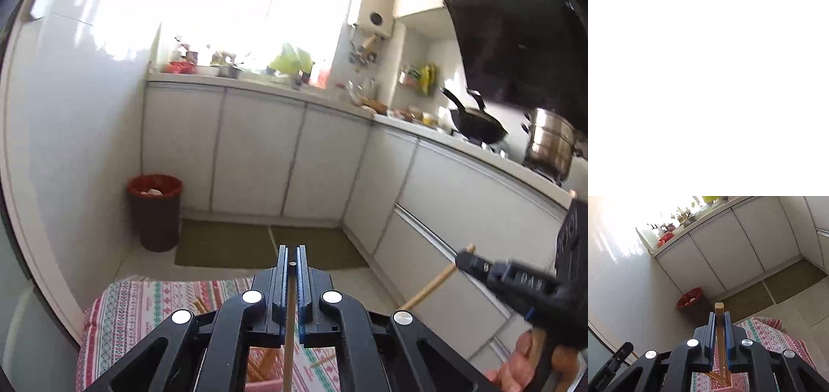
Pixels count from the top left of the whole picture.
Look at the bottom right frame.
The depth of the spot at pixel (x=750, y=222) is 0.939 m.
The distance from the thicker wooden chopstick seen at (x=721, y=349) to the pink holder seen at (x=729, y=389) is 0.282 m.
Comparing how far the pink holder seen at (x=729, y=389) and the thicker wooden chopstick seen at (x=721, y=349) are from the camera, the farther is the pink holder.
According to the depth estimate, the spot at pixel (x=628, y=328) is 0.673 m from the camera.
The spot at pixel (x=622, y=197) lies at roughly 0.917 m from the camera.
